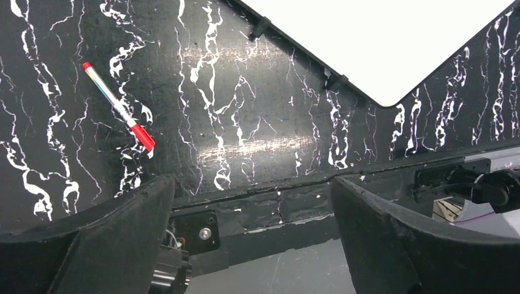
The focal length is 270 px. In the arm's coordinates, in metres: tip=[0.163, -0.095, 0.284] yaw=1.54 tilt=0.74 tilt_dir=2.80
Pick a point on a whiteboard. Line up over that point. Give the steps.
Whiteboard: pixel (380, 42)
Spot straight below the gripper: (205, 130)
Offset right in the picture ≈ 0.252 m
Offset up in the picture ≈ 0.131 m
Picture right, in the arm's axes = (cos(yaw), sin(yaw)) = (cos(1.54), sin(1.54)) = (0.031, 1.000)
Picture up, in the arm's axes = (-sin(yaw), cos(yaw)) = (-1.000, 0.031)
Move = offset right × picture right + offset up × picture up = 0.252 × (0.031, 1.000) + 0.131 × (-1.000, 0.031) = (-0.123, 0.256) m
Target = tip + move = (0.163, -0.095) + (-0.123, 0.256) = (0.040, 0.161) m
Length of the move = √((-0.123)² + 0.256²) = 0.284 m
Lined up already (within 0.02 m)? 0.284 ≥ 0.02, so no
